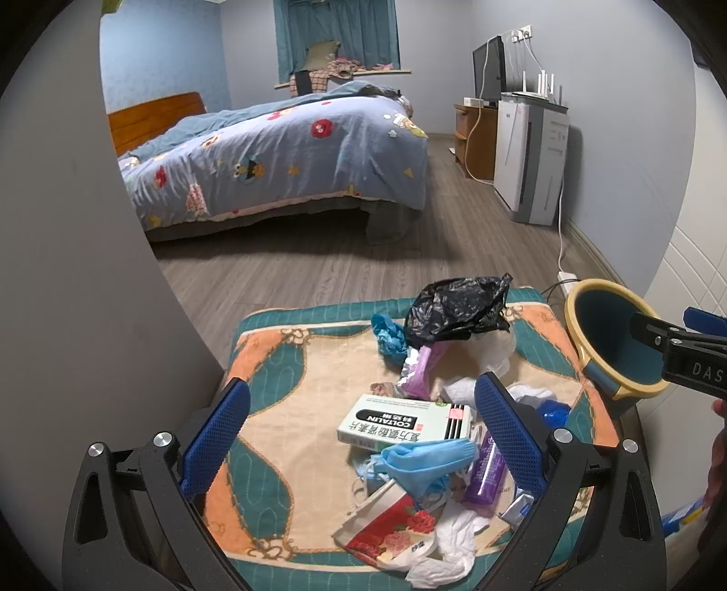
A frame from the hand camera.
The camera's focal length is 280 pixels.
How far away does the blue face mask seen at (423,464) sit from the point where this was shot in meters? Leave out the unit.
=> 0.195
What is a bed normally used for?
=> It is used for sleeping or resting on.
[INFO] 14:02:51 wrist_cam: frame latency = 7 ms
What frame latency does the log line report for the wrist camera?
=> 7 ms
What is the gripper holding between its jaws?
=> Nothing; the jaws are open
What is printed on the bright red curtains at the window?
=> The curtains are blue-green, not red
